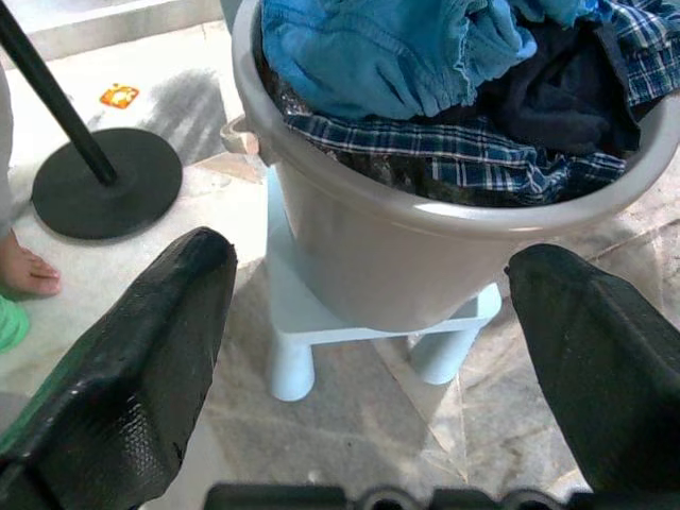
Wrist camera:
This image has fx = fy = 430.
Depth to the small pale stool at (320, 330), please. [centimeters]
49.8 cm.
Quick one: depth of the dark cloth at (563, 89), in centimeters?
25.3 cm.
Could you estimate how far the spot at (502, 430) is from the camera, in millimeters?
717 mm.
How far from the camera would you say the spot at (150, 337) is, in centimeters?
6.3 cm.
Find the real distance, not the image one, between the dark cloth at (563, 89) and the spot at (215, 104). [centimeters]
92.8 cm.
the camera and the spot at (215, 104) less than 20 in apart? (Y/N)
N.
